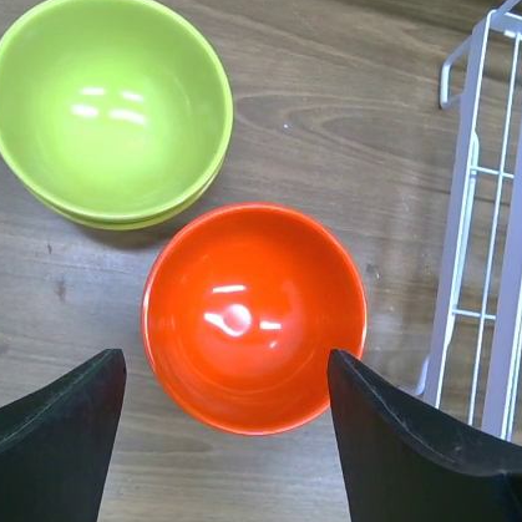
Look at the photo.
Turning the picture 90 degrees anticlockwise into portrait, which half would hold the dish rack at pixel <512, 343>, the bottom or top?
top
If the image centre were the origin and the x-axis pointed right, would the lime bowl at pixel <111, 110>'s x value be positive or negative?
negative
